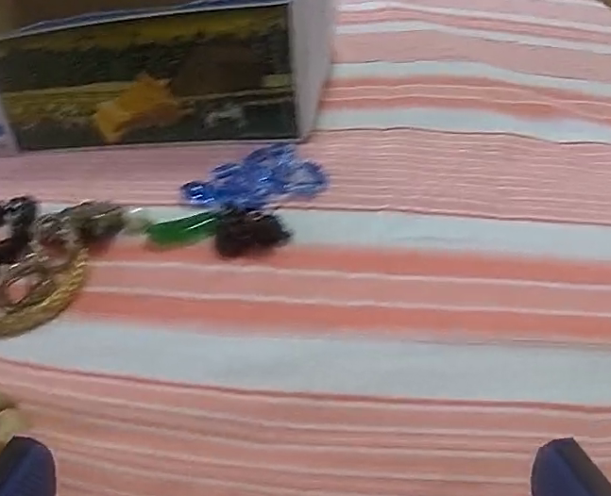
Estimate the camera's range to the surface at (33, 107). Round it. 32 centimetres.
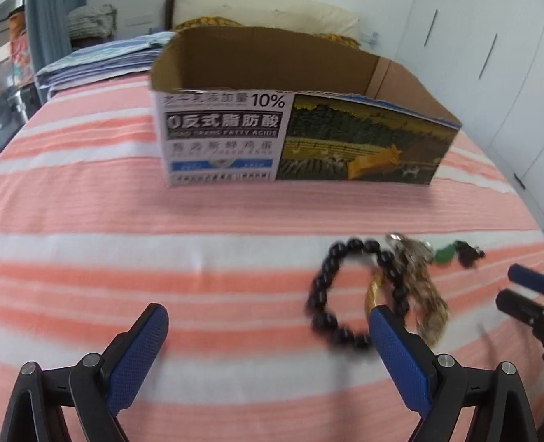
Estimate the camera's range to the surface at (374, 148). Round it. 20 centimetres.
